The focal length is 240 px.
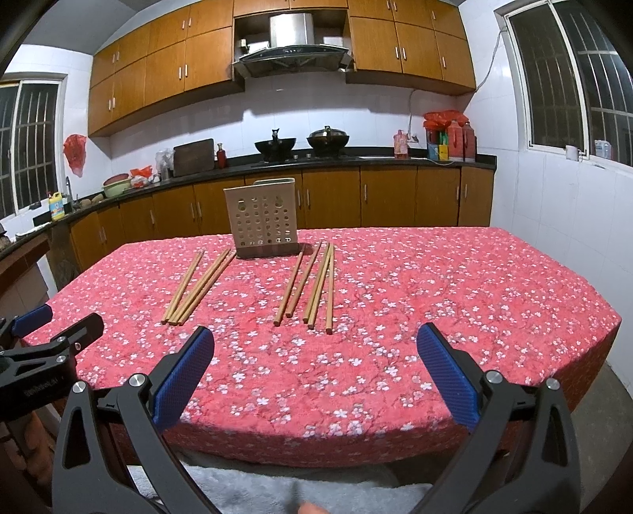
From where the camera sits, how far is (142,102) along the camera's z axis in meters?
1.318

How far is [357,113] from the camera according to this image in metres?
1.812

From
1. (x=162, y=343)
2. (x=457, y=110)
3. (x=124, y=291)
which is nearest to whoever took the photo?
(x=162, y=343)

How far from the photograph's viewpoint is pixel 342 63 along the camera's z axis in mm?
1497

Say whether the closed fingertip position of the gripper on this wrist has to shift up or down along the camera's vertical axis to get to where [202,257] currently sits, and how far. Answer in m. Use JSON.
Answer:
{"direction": "up", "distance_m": 0.034}

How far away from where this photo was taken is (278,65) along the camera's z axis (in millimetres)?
1429

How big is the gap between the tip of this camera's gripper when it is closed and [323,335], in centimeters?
14.3

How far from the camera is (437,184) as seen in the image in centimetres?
153.0

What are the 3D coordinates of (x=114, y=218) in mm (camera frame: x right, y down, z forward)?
(-1581, -303, 1418)

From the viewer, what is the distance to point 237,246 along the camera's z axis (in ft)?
1.521

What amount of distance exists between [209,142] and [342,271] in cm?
199.5

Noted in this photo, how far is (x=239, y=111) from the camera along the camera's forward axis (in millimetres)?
1760

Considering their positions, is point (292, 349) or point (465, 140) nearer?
point (292, 349)

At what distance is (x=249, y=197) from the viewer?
0.420m

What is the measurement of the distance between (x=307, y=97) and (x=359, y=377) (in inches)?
83.60

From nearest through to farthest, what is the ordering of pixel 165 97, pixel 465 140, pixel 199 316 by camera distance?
pixel 199 316 → pixel 165 97 → pixel 465 140

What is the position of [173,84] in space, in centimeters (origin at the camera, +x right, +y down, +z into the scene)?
(-110.6, -134.3, 129.7)

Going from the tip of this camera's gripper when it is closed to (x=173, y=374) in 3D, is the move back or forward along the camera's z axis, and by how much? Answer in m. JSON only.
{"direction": "back", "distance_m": 0.059}

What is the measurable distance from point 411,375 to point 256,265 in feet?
1.063

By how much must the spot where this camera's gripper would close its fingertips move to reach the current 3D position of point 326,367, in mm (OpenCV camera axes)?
(9, 71, 91)

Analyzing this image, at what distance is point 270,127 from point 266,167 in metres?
0.655

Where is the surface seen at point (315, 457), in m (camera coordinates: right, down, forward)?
(-0.001, 0.171, 0.156)

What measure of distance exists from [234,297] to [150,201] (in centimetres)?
165.2

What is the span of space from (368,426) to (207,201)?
5.389 ft

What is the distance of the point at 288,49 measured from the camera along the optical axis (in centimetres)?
122.3

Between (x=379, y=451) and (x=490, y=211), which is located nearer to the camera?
(x=379, y=451)
